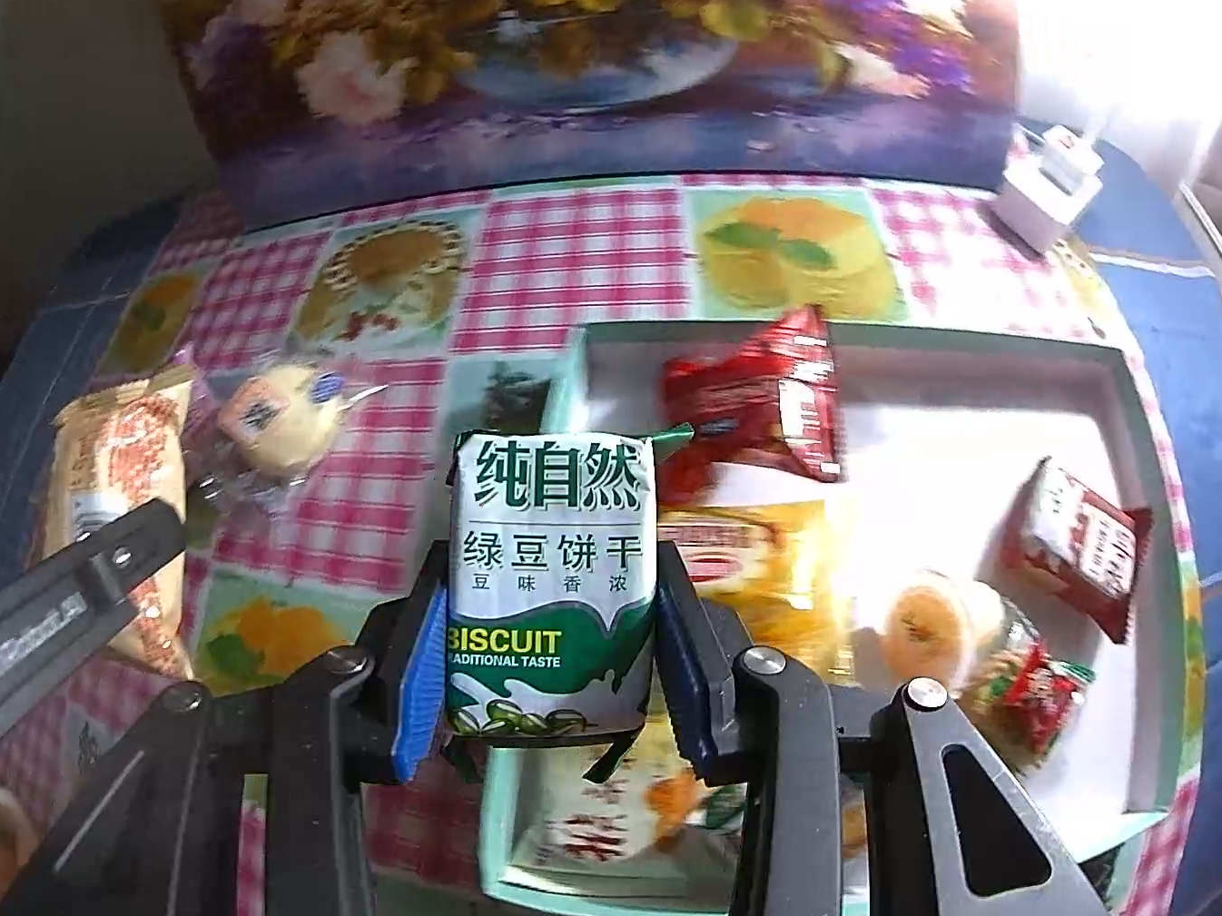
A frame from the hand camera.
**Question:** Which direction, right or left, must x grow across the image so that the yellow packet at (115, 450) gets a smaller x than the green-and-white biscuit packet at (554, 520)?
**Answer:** Right

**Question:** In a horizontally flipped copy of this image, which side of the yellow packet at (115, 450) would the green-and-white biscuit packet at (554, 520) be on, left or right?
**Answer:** Left

